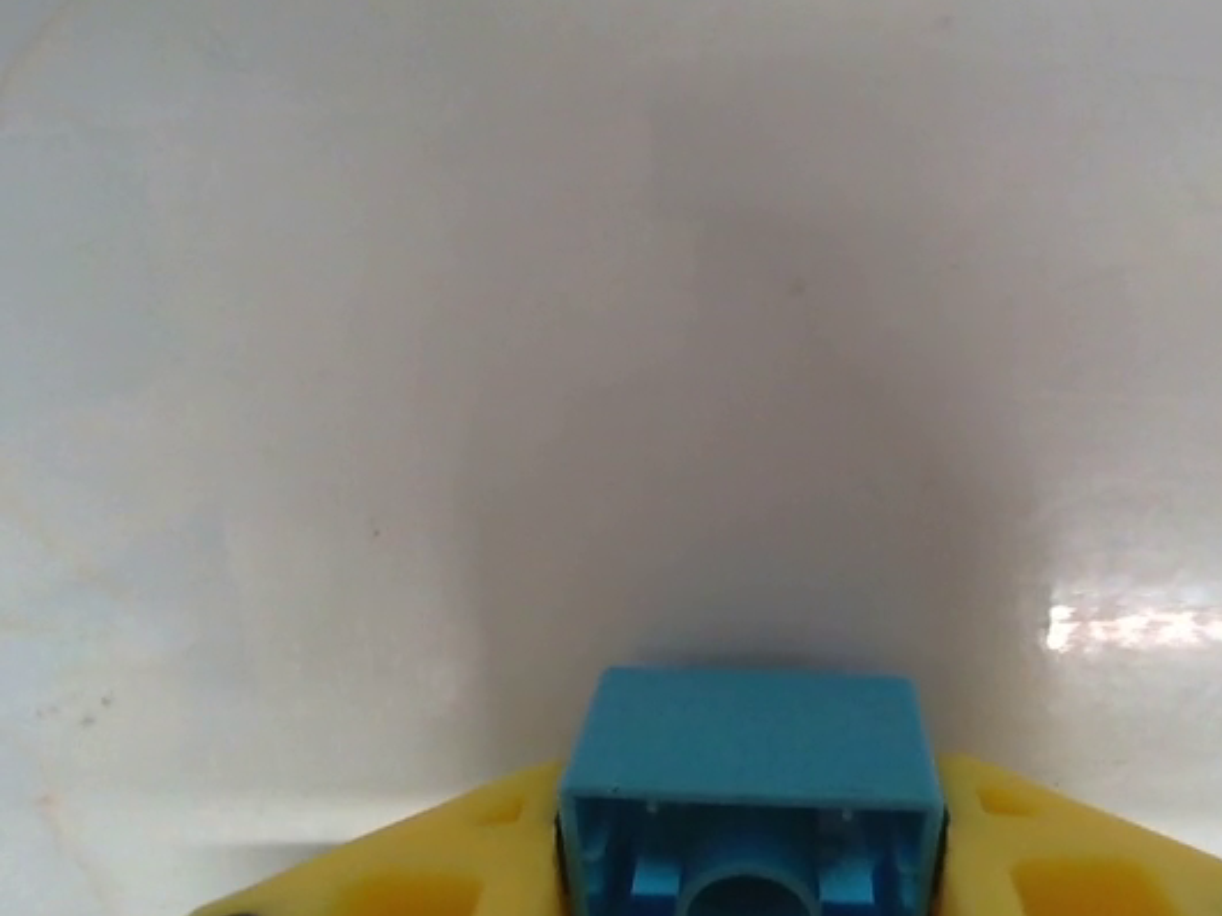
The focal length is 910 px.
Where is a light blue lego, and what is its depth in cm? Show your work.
Position in the image: (753, 811)
Endpoints: (564, 848), (937, 848)
Size in the image = 937 - 564 = 373 px
Physical size ~ 3.0 cm
Distance = focal length * physical size / size in the image = 910 * 3.0 / 373 = 7.3 cm
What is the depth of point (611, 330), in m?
0.087
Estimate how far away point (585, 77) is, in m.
0.080
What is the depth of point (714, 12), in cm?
7.8
